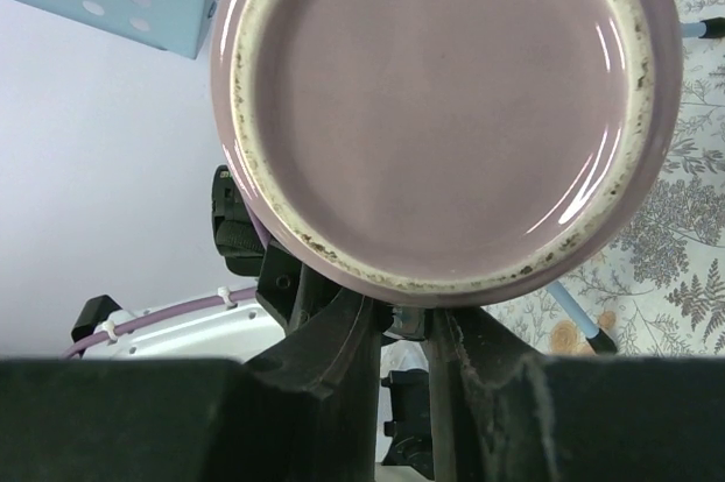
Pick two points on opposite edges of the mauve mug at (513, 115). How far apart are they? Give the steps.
Real size ≈ 8.1 cm
Opposite edges: (215, 115), (676, 115)
Size in pixels = 676 - 215 = 461 px
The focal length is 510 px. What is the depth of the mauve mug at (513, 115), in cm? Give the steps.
Distance = focal length × real size / size in pixels = 510 × 8.1 / 461 = 9.0 cm
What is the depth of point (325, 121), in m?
0.092
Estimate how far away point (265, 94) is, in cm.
8.9
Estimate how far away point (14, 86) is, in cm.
55.7
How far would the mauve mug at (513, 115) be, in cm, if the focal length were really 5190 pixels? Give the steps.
Distance = focal length × real size / size in pixels = 5190 × 8.1 / 461 = 91.2 cm
